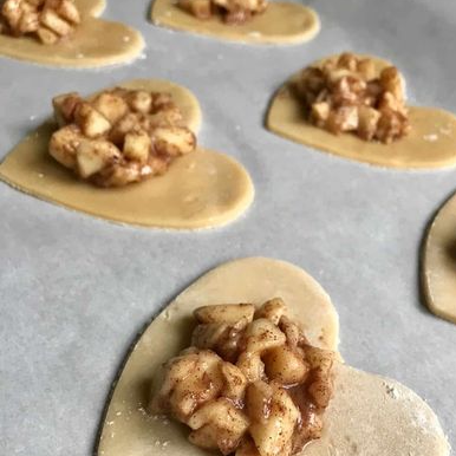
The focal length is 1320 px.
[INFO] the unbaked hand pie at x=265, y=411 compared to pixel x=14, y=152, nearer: the unbaked hand pie at x=265, y=411
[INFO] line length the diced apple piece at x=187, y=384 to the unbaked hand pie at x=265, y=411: 2 centimetres
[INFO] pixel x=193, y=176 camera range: 40 centimetres
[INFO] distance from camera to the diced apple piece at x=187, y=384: 32 centimetres
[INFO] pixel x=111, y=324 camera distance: 36 centimetres
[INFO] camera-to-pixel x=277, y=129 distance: 43 centimetres
